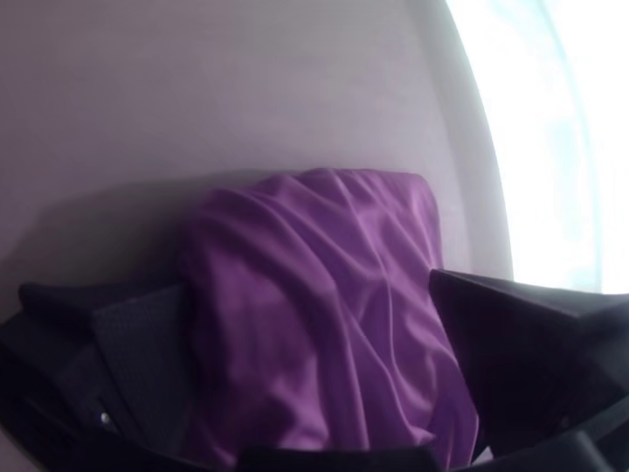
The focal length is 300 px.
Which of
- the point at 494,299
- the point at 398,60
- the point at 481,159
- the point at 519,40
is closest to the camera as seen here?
the point at 494,299

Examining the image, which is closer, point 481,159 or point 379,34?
point 379,34

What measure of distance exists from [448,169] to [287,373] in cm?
18.4

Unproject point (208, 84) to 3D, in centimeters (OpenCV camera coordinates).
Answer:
(-4.1, -5.6, 9.8)

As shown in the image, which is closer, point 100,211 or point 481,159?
point 100,211

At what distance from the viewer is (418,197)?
143mm

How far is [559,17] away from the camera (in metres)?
0.233

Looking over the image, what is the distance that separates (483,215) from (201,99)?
0.240m

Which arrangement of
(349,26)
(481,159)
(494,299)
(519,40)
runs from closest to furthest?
(494,299)
(349,26)
(481,159)
(519,40)

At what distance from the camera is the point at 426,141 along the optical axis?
0.595 feet

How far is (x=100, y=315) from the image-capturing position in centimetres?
4.3

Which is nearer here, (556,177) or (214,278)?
(214,278)

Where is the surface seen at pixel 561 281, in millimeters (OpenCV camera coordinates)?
(396, 89, 364)

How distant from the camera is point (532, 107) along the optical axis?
0.327m

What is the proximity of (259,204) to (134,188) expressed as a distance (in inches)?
1.82

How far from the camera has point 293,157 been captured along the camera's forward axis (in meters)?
0.122

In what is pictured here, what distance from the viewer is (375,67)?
0.152 m

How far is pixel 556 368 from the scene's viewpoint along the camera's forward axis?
0.143 ft

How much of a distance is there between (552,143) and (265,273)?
459 mm

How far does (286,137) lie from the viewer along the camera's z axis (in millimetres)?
120

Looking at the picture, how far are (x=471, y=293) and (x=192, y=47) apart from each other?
12.9 cm

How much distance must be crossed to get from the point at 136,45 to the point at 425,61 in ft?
0.639

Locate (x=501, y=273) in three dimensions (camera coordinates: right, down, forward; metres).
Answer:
(0.192, 0.044, 0.269)
